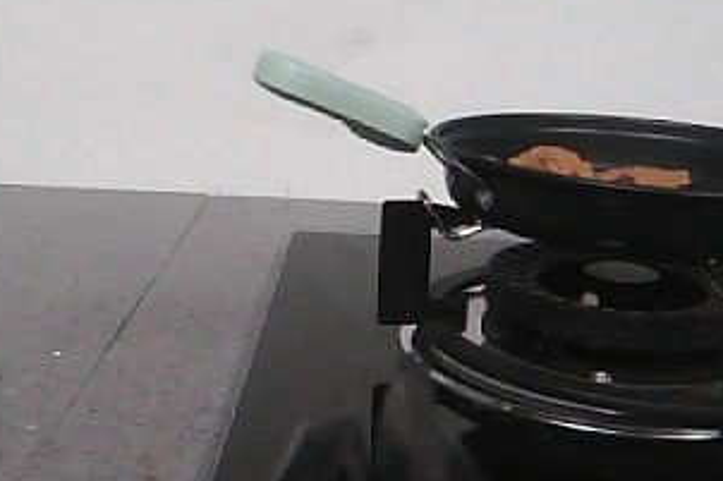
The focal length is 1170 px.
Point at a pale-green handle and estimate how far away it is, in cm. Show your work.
Position in the image: (377, 118)
Edge pixels: (254, 67), (422, 137)
Apparent size = √((422 - 254)² + (137 - 67)²) = 182 px
Physical size ≈ 6.2 cm
Depth = focal length · physical size / apparent size = 1170 · 6.2 / 182 = 39.9 cm
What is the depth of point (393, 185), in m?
0.75
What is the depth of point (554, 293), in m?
0.45
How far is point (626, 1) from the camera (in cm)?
71.4
